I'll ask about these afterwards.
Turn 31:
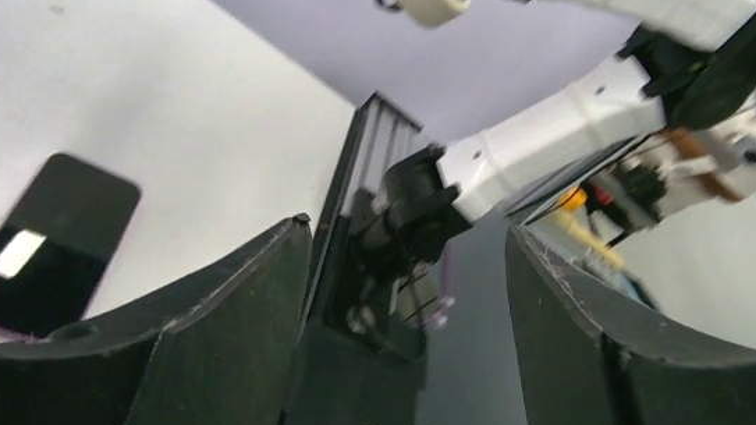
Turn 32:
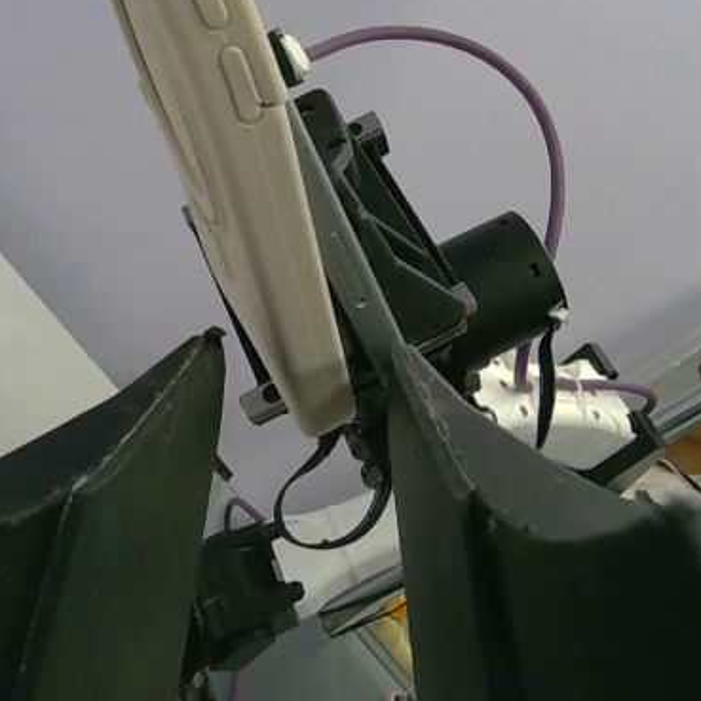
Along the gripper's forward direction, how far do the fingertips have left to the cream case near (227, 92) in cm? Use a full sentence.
To be level with the cream case near (227, 92), the gripper must still advance 0.8 centimetres.
